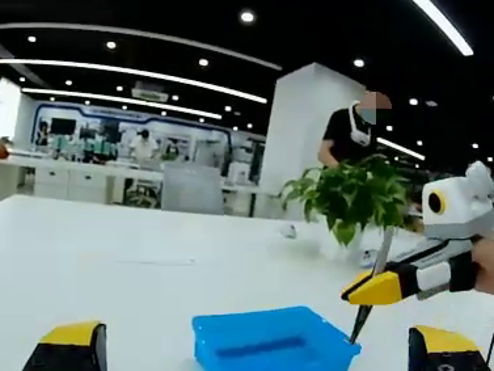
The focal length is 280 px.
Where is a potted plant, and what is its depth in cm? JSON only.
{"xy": [358, 194], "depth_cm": 73.0}
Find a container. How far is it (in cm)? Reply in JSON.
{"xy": [264, 359], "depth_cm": 30.2}
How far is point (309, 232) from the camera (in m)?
1.181
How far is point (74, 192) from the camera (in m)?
2.207
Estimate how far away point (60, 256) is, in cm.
45.4
